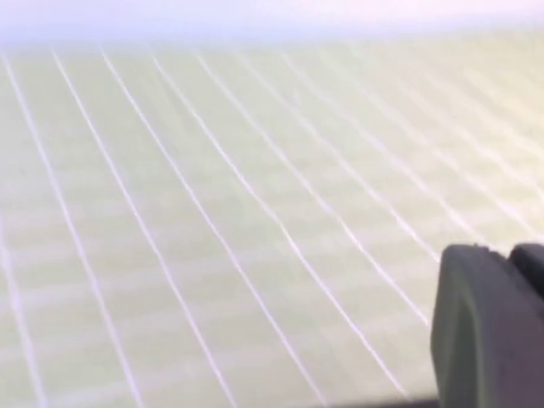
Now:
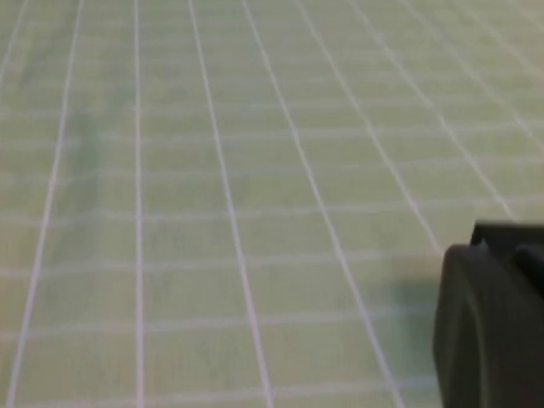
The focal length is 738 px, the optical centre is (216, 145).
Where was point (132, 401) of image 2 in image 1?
out of view
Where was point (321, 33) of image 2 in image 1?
[49, 154]
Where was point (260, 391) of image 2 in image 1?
out of view
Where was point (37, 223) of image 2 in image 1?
out of view
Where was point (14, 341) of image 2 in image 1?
out of view
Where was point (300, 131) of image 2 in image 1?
[21, 292]
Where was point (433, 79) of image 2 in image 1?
[156, 204]
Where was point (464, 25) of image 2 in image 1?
[188, 132]
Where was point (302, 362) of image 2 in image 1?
out of view
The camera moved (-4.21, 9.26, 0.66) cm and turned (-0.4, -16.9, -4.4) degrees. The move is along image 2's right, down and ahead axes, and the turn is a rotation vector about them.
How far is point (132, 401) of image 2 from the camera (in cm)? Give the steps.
In image 1: out of view, so can't triangulate
Estimated depth ~ 28.8 cm
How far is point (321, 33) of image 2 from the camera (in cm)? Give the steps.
In image 1: (49, 154)
Lens distortion: small
Corrected for the turn = (49, 154) rotated by (0.4, 16.9, 4.4) degrees = (269, 144)
Disparity in y = 144 - 33 = 111 px
Pixels from centre = 144 - 145 = -1 px
Depth = (focal length * move down - pixels from centre * move ahead) / disparity = (738 * 9.26 - (-1) * 0.66) / 111 = (6833.88 - (-0.66)) / 111 = 6834.54 / 111 = 61.6 cm
